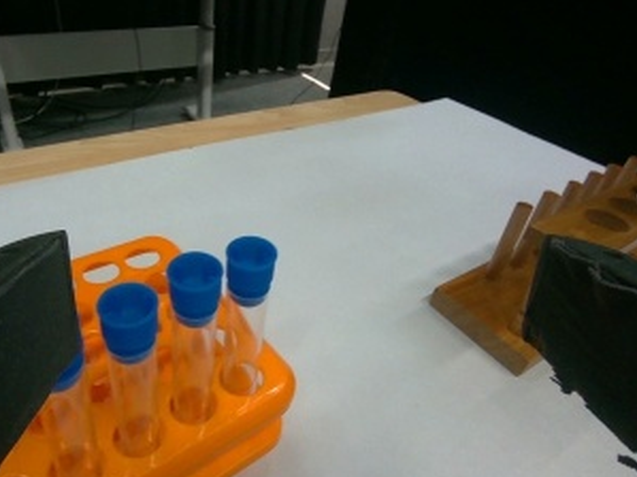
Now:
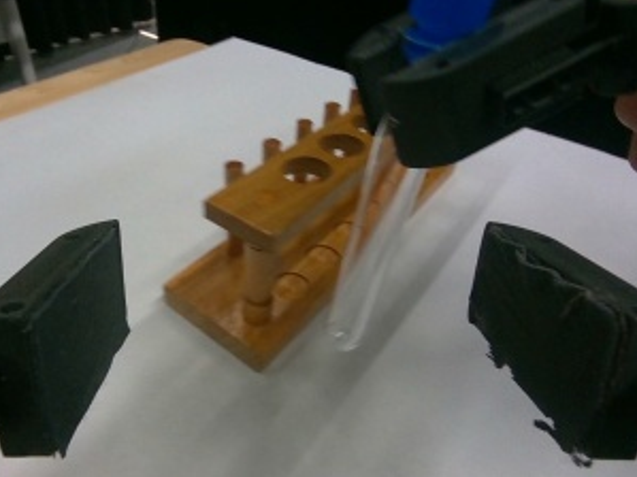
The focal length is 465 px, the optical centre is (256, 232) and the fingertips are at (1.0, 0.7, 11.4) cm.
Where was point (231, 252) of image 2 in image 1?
[489, 274]
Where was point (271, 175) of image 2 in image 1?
[577, 218]
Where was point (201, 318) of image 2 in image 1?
[467, 321]
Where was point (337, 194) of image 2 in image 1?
[634, 245]
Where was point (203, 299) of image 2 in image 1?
[471, 306]
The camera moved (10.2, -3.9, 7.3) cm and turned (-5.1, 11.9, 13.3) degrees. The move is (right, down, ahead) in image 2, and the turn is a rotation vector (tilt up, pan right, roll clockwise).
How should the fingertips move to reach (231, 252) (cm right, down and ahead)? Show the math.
Same point in image 1: (489, 274)
Lens distortion: small
Without the rotation = (489, 274) rotated by (5.1, -11.9, -13.3) degrees = (377, 191)
Disparity in x = 377 - 231 = 146 px
Pixels from centre = 377 - 256 = 121 px
Depth = (focal length * move right - pixels from centre * move ahead) / disparity = (465 * 10.2 - 121 * 7.3) / 146 = (4743 - 883.3) / 146 = 3859.7 / 146 = 26.4 cm
Right of the camera = (x - centre x) * depth / focal length = (231 - 256) * 26.4 / 465 = -1.4 cm
Down from the camera = (y - centre y) * depth / focal length = (252 - 232) * 26.4 / 465 = 1.1 cm
Offset = (right, down, depth) - fingertips = (-1.4, 1.1, 26.4) - (1.0, 0.7, 11.4) = (-2.4, 0.4, 15.0) cm
Would the fingertips close on that exact spot? no
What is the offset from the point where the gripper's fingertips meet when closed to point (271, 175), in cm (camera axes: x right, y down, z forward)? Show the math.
Same point in image 1: (577, 218)
Lens distortion: small
Without the rotation = (577, 218) rotated by (5.1, -11.9, -13.3) degrees = (440, 124)
Disparity in x = 440 - 271 = 169 px
Pixels from centre = 440 - 256 = 184 px
Depth = (focal length * move right - pixels from centre * move ahead) / disparity = (465 * 10.2 - 184 * 7.3) / 169 = (4743 - 1343.2) / 169 = 3399.8 / 169 = 20.1 cm
Right of the camera = (x - centre x) * depth / focal length = (271 - 256) * 20.1 / 465 = 0.6 cm
Down from the camera = (y - centre y) * depth / focal length = (175 - 232) * 20.1 / 465 = -2.5 cm
Offset = (right, down, depth) - fingertips = (0.6, -2.5, 20.1) - (1.0, 0.7, 11.4) = (-0.4, -3.2, 8.7) cm
Would the fingertips close on that exact spot? no
